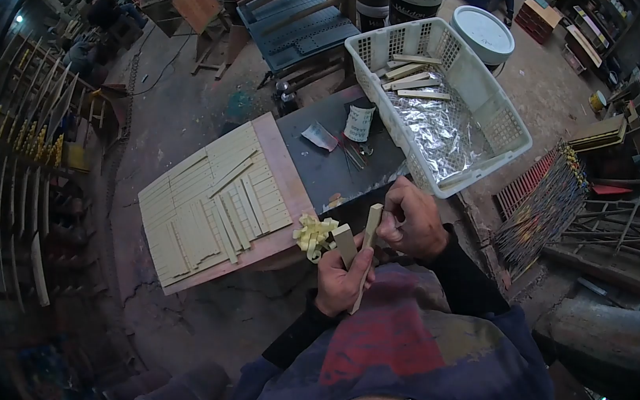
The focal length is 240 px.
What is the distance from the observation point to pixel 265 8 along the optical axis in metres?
0.91

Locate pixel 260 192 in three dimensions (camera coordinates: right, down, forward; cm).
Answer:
(-17.0, -2.0, 67.6)

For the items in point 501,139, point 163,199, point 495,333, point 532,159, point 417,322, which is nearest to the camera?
point 495,333

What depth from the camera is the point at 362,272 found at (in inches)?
11.25

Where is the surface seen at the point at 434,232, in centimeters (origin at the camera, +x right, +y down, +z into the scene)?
(13.5, 3.9, 26.3)

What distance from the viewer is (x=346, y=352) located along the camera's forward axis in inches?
9.15

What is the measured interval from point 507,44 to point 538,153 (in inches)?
43.48

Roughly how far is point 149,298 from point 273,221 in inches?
78.49

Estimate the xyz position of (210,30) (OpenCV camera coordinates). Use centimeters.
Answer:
(-116.3, -178.1, 191.5)

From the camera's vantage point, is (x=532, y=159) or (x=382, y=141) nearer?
(x=382, y=141)

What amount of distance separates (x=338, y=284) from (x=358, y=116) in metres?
0.52

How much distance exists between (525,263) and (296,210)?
158.5 centimetres

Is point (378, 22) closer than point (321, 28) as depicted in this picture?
No

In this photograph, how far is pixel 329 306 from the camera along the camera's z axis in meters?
0.30

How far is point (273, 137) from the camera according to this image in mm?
709

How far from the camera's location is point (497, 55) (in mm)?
698

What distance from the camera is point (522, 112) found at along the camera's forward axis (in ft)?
4.53

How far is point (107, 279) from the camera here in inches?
75.25

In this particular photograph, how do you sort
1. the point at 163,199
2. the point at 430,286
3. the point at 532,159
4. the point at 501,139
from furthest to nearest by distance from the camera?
the point at 532,159 → the point at 163,199 → the point at 501,139 → the point at 430,286

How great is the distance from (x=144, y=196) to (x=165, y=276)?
12.72 inches

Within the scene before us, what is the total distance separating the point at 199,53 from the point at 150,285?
93.03 inches

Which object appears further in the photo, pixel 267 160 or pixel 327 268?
pixel 267 160

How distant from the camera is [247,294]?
1.55 metres
